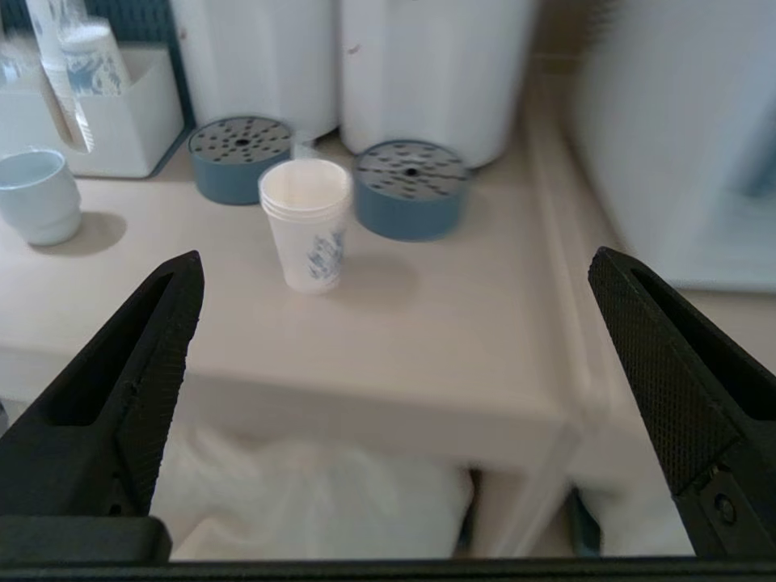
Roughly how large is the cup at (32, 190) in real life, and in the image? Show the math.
Physical size ≈ 9.6 cm
Edge pixels: (16, 154), (56, 243)
Size in the image = sqrt((56 - 16)^2 + (243 - 154)^2) = 98 px
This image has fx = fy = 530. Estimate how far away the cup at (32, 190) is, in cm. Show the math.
Distance from the camera = focal length * physical size / size in the image = 530 * 9.6 / 98 = 51.9 cm
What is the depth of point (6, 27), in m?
0.650
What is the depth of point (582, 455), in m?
0.424
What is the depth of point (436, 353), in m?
0.429
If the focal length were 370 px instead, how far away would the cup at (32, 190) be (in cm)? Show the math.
Distance from the camera = focal length * physical size / size in the image = 370 * 9.6 / 98 = 36.2 cm
